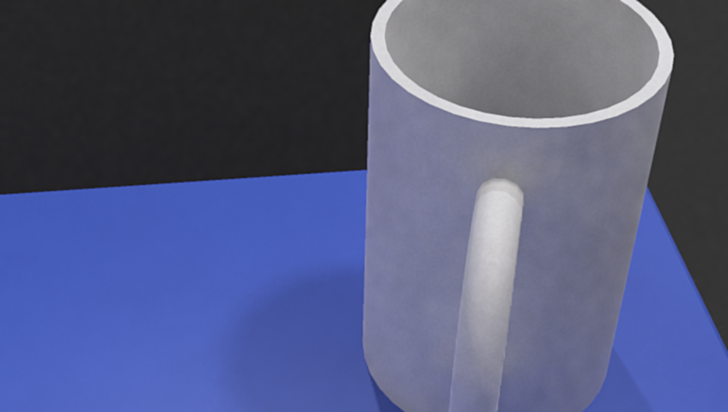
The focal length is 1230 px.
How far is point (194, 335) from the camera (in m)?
0.336
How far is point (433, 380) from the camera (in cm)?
30.3
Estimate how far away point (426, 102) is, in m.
0.254
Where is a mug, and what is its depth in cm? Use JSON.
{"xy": [503, 180], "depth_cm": 25.6}
